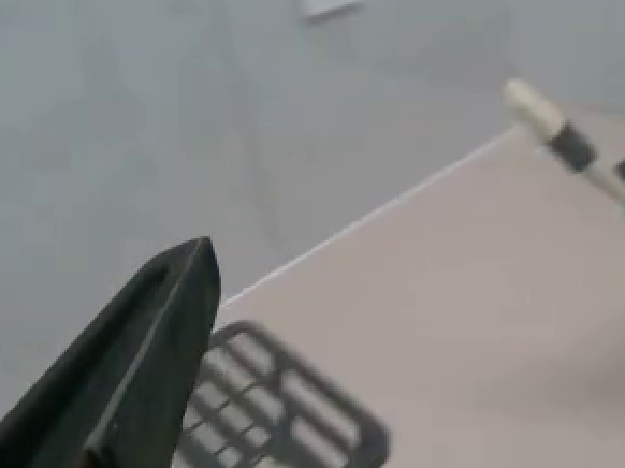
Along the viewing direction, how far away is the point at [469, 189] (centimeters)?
98 cm

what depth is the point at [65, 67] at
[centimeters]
67 cm

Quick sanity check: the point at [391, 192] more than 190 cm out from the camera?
No

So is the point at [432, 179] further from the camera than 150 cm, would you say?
No

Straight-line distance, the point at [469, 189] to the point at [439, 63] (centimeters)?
19 cm

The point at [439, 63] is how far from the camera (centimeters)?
101 cm

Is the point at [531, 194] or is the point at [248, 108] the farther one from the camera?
The point at [531, 194]

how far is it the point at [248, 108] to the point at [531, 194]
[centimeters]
40 cm

